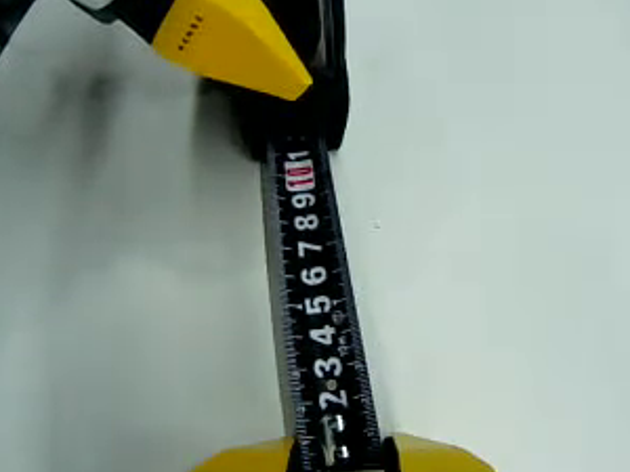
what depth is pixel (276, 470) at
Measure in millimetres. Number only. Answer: 90
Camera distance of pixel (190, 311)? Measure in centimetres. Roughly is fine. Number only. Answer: 15
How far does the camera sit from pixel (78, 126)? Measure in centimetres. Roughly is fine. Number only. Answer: 20
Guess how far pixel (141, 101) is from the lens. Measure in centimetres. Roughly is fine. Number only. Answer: 21
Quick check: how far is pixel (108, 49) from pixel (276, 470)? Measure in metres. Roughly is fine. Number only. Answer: 0.25
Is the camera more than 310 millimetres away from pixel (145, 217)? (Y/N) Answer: N
